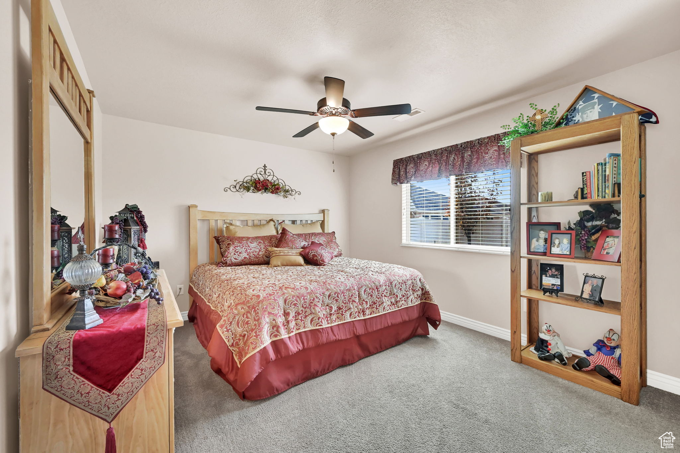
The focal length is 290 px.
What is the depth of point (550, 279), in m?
2.54
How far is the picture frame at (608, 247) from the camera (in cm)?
218.8
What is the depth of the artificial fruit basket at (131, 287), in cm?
147.7
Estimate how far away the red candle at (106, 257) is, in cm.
143.8
